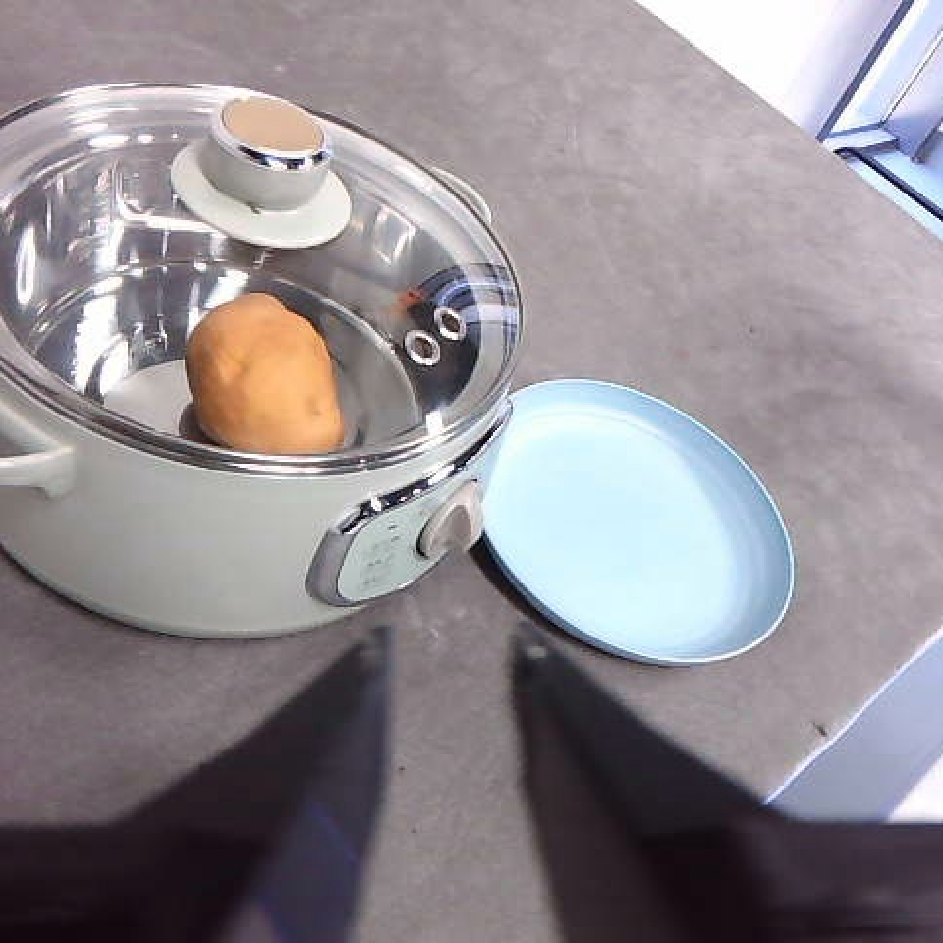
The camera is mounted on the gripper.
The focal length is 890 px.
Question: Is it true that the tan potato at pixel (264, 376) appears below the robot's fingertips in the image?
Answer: no

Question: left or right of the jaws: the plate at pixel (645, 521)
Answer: right

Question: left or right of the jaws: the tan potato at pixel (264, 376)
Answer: left

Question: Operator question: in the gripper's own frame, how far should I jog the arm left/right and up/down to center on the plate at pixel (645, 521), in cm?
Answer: right 11.5 centimeters, down 14.2 centimeters

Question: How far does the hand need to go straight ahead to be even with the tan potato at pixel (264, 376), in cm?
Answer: around 25.3 centimeters

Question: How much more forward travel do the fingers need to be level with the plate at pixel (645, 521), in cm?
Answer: around 37.4 centimeters

